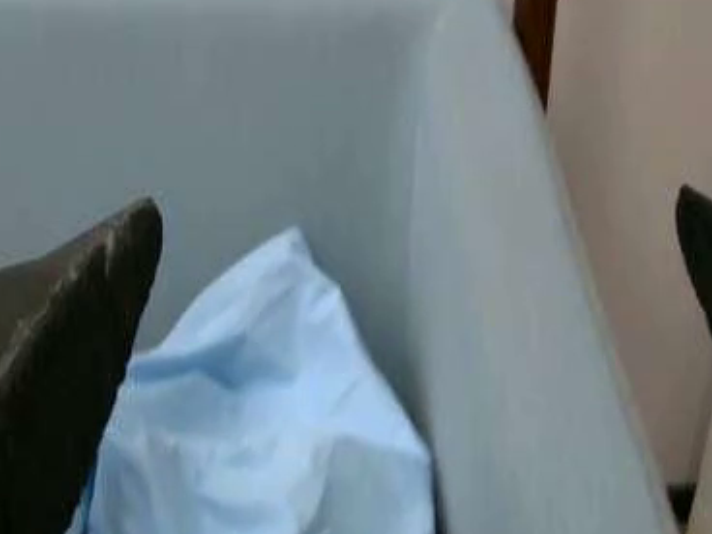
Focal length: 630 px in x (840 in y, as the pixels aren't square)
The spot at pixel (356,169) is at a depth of 29 inches.
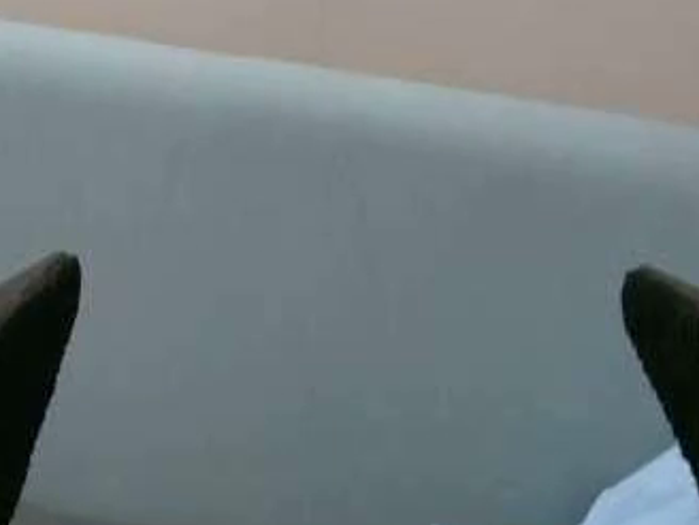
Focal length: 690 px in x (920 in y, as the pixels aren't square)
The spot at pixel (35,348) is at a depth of 4 inches.
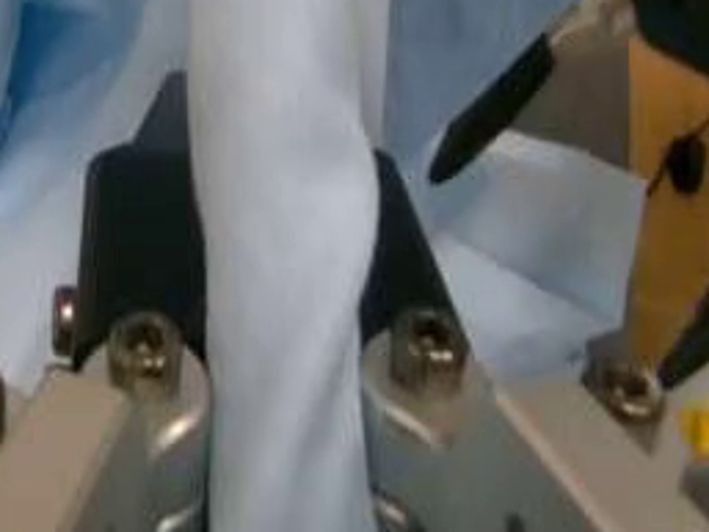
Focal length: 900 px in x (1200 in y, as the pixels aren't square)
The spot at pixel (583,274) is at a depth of 17 inches.
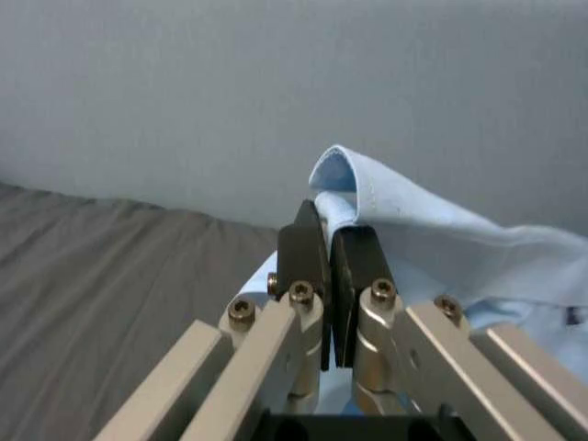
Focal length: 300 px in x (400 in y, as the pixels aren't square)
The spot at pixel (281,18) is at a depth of 19 inches.
